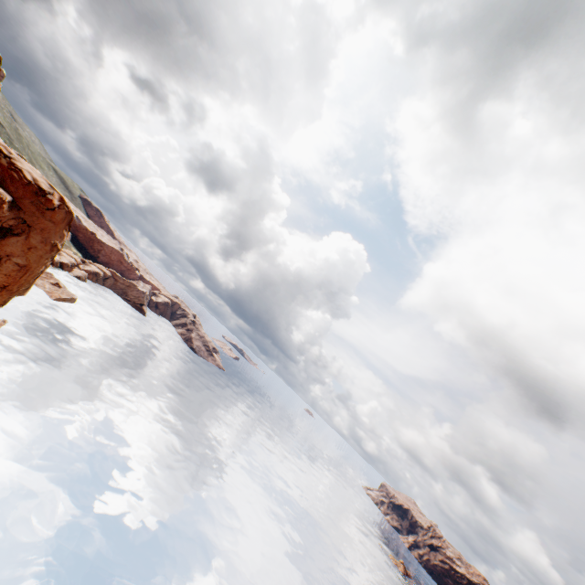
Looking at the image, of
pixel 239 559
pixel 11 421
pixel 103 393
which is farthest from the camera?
pixel 103 393

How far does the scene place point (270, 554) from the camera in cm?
4750

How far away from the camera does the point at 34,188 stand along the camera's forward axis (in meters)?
43.5

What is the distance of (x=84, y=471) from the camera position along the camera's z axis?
109 ft

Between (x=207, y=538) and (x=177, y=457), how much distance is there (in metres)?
14.6

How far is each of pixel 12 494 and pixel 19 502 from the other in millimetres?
976

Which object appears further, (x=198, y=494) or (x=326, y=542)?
(x=326, y=542)

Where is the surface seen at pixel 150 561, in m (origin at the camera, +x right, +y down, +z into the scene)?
(-14.65, 27.74, 30.14)

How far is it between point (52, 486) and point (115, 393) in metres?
24.8

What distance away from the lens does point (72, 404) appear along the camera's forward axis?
4103 cm

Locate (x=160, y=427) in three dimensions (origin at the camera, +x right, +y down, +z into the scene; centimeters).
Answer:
(-2455, 2506, 5438)

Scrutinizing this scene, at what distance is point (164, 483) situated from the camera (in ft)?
137

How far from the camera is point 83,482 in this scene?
105 ft

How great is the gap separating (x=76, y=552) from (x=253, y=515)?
3554 centimetres

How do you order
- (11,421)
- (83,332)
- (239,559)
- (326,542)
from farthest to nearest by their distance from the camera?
(326,542) > (83,332) > (239,559) > (11,421)

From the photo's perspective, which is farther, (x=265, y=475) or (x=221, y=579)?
(x=265, y=475)

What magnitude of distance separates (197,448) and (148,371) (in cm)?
2458

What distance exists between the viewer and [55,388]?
1613 inches

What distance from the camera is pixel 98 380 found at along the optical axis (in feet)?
168

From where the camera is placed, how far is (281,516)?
62.2 meters

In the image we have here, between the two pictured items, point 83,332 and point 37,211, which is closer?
point 37,211

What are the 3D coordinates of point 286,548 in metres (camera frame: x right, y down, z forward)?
(-1.07, 46.32, 52.84)

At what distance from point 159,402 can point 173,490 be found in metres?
23.9
